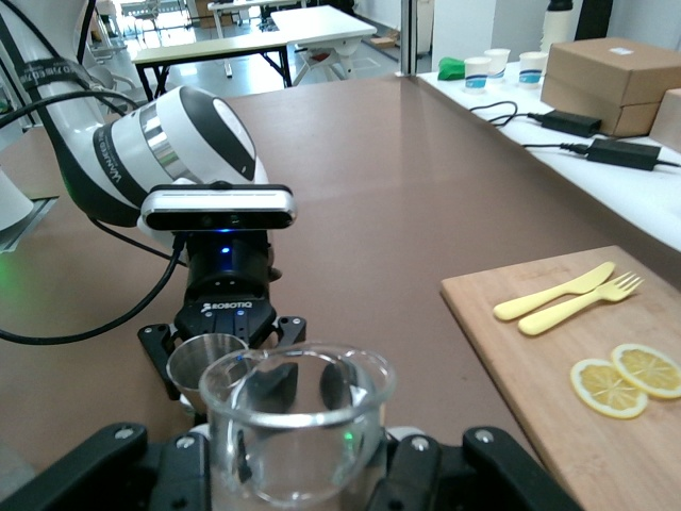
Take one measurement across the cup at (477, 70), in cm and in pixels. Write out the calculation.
True size ≈ 9.3 cm
Opposite edges: (477, 58), (477, 93)
Apparent size = 93 - 58 = 35 px
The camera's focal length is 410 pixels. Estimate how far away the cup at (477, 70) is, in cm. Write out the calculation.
Depth = focal length × true size / apparent size = 410 × 9.3 / 35 = 108.9 cm
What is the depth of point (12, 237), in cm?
68.9
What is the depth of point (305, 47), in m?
2.33
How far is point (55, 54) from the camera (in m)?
0.33
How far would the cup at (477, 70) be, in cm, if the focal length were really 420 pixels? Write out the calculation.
Depth = focal length × true size / apparent size = 420 × 9.3 / 35 = 111.6 cm
